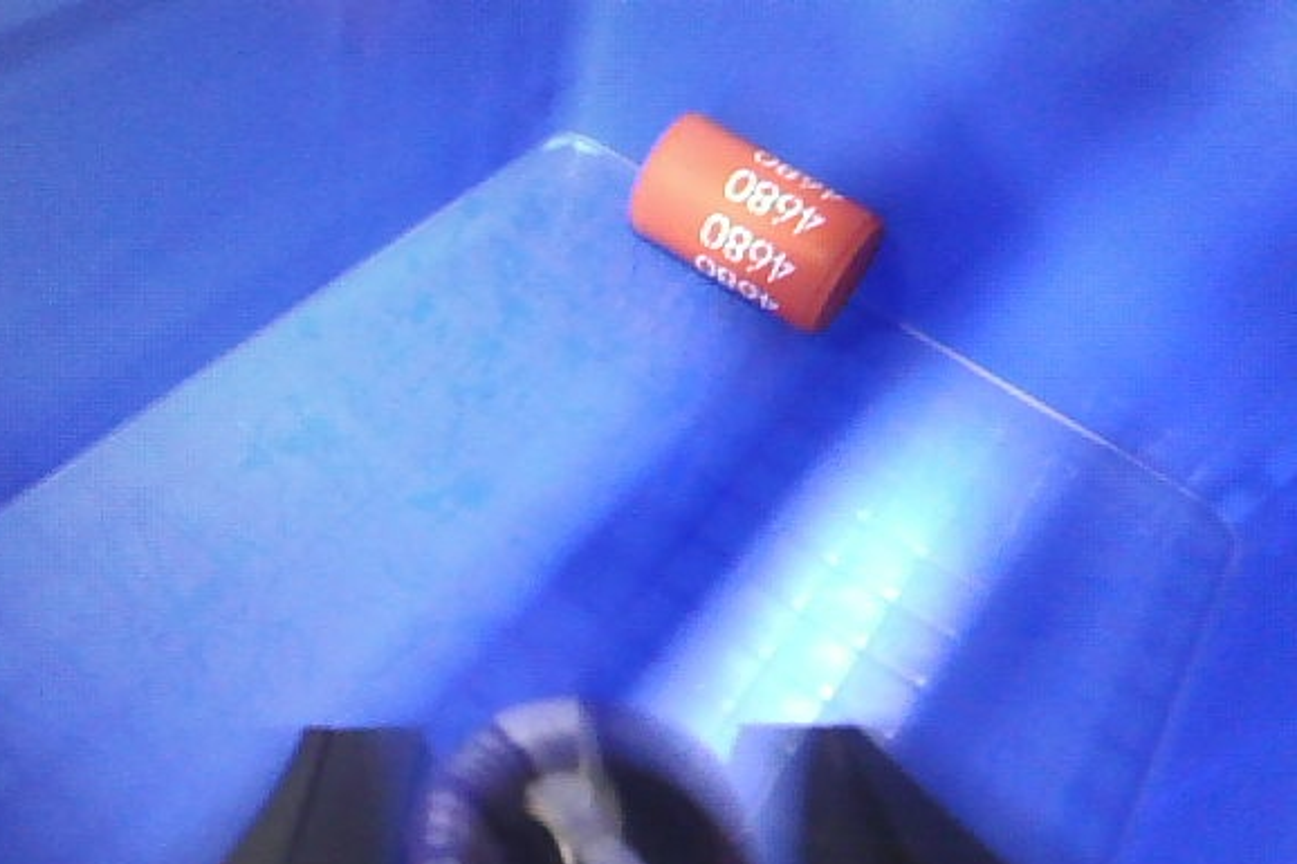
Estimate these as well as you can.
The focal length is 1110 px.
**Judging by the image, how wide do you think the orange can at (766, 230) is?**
4.7 cm wide.

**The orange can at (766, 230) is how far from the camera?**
38.7 cm.

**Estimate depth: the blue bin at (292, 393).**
It's roughly 34.0 cm from the lens.

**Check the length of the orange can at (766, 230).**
It's 8.5 cm long.

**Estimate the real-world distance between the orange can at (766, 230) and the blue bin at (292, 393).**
Roughly 17.1 cm.

